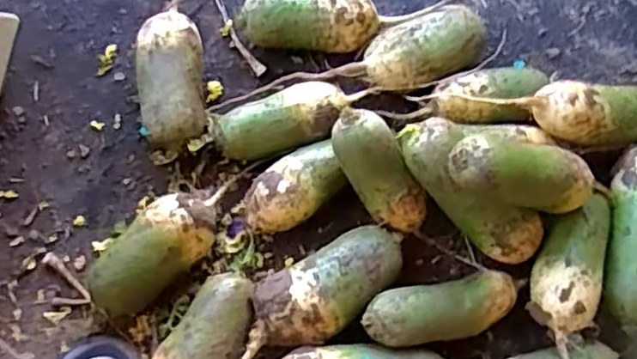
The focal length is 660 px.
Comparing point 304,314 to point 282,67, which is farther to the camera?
point 282,67

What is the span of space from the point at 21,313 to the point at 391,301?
375mm

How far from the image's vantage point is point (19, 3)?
2.614 feet

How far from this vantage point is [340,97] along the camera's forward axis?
701 mm

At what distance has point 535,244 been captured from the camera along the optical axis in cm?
65.8

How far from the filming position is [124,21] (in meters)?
0.791

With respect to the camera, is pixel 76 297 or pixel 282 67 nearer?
pixel 76 297

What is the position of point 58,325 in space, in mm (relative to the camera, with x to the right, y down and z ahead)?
(-263, 148, 667)

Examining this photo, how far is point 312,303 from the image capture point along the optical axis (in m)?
0.609

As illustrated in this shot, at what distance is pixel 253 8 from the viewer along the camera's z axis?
2.426 feet

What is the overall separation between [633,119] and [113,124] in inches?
22.34

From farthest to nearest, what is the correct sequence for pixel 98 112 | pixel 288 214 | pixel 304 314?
1. pixel 98 112
2. pixel 288 214
3. pixel 304 314

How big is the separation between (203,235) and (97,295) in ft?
0.376

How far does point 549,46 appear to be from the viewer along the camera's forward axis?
80.4 cm

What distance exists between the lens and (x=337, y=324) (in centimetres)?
62.0

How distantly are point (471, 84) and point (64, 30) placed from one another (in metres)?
0.479

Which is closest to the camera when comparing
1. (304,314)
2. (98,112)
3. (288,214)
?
(304,314)

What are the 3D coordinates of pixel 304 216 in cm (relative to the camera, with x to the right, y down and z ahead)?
(-1.4, 3.8, 67.3)

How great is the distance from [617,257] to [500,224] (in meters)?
0.137

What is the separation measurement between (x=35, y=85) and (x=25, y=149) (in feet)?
0.258

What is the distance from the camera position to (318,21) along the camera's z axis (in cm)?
73.3

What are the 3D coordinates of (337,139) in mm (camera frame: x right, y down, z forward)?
(18, -38, 626)
